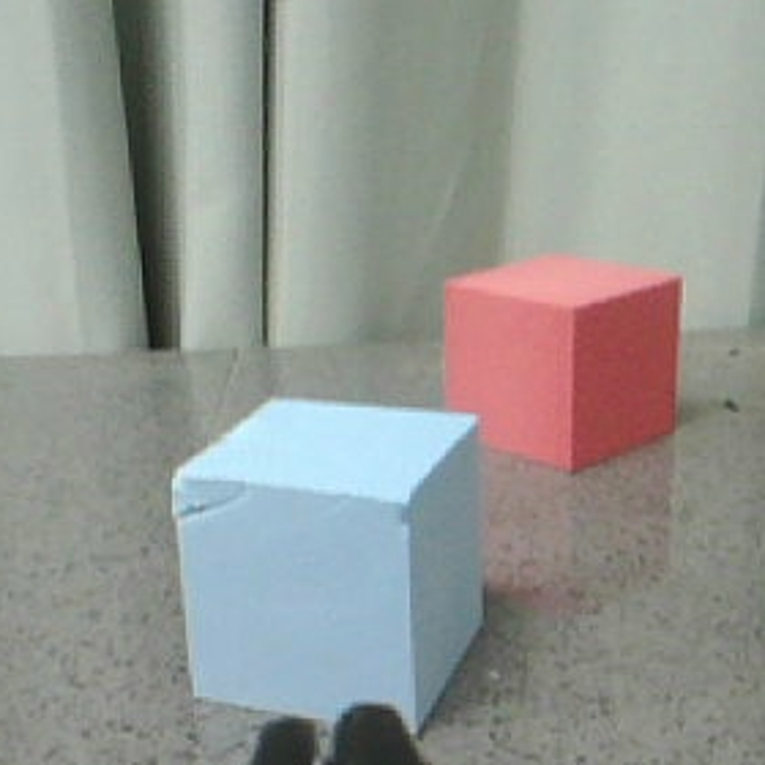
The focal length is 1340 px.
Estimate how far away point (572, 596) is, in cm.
38.2
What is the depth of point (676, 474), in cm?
46.7
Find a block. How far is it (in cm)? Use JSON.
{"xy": [326, 517], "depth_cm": 31.0}
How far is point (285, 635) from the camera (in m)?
0.325
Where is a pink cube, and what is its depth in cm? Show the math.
Location: (558, 340)
Endpoints: (446, 363), (676, 363)
Apparent span = 676 - 446 = 230 px
Real span ≈ 8.4 cm
Depth = focal length × real span / apparent span = 1340 × 8.4 / 230 = 48.9 cm
